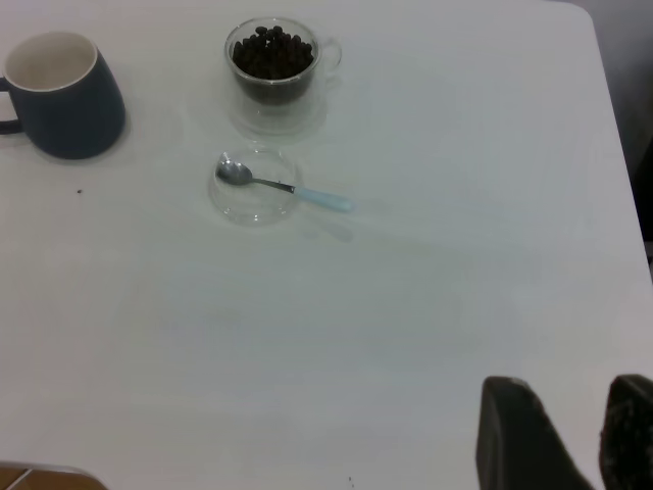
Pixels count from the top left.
> Estimate the camera's range to the spot at pixel <453, 252>. Round it. Write numbers in words.
fifty-four centimetres
> Say how far the spot at pixel <418, 112> is from the spot at pixel <172, 390>. Round it. Write numbers in words.
thirty-six centimetres
> Point to a spoon.
<281, 185>
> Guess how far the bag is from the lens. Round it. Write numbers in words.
not visible
